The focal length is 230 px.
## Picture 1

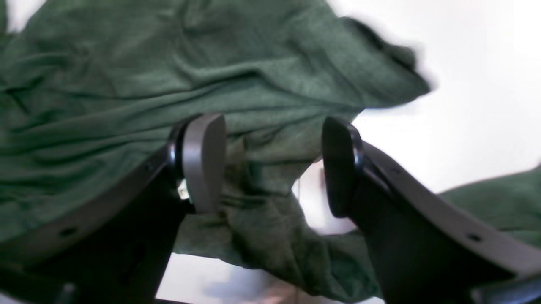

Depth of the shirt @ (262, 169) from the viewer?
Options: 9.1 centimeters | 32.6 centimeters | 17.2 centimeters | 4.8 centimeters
17.2 centimeters

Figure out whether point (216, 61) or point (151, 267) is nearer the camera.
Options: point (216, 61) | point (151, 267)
point (151, 267)

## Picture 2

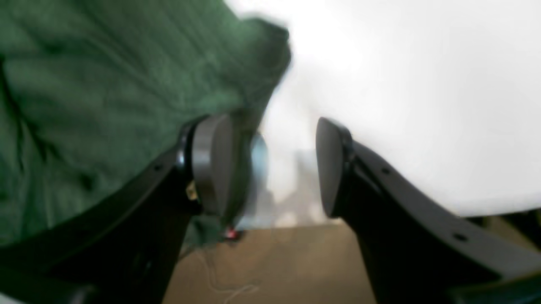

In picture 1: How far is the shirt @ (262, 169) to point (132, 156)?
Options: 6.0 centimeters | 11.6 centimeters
11.6 centimeters

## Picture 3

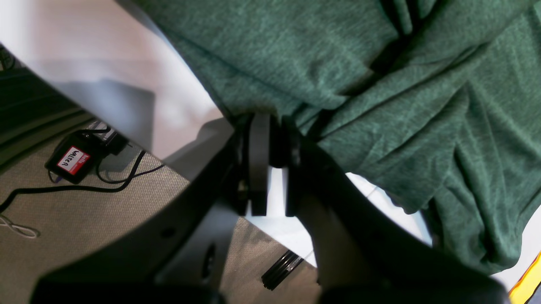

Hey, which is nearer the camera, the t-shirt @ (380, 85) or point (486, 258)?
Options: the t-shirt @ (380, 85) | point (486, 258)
the t-shirt @ (380, 85)

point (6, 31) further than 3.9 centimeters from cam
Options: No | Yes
Yes

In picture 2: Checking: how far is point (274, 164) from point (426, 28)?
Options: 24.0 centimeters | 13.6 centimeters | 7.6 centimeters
13.6 centimeters

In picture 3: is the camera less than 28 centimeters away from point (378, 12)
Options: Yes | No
Yes

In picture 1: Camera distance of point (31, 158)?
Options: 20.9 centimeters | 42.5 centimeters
20.9 centimeters

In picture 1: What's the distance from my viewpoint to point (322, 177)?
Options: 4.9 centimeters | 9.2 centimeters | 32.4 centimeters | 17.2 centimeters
17.2 centimeters

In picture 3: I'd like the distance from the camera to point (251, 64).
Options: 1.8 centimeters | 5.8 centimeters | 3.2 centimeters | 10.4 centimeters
10.4 centimeters

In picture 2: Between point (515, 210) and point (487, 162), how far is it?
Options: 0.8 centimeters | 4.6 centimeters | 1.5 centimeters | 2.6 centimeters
4.6 centimeters

